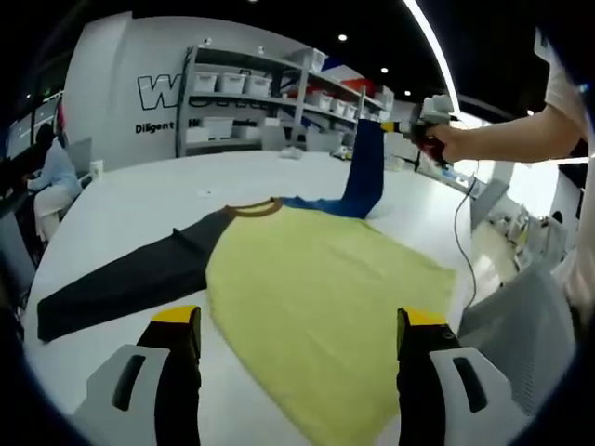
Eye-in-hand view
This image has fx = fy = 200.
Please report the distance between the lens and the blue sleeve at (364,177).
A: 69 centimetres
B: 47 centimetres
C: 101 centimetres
B

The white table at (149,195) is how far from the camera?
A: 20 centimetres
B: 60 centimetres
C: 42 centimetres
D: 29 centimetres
C

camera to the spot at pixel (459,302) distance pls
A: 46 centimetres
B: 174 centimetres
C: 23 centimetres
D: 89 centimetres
C

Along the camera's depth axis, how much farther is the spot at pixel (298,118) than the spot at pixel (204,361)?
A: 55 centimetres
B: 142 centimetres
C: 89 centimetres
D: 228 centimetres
D

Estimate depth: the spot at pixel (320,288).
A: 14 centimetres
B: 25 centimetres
B

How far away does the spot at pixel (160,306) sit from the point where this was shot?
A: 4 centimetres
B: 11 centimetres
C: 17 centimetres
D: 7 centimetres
C

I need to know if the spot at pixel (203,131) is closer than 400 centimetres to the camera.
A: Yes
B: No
A

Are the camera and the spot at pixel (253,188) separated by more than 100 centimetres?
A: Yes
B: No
B

